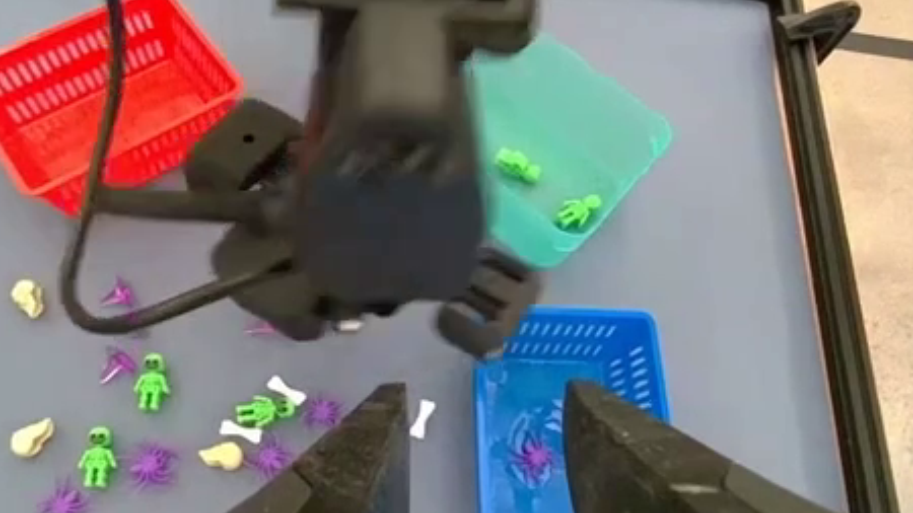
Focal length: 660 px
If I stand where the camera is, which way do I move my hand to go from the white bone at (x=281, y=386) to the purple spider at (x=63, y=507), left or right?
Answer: left
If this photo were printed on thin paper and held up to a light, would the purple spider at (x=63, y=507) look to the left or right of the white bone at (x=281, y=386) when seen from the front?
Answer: left
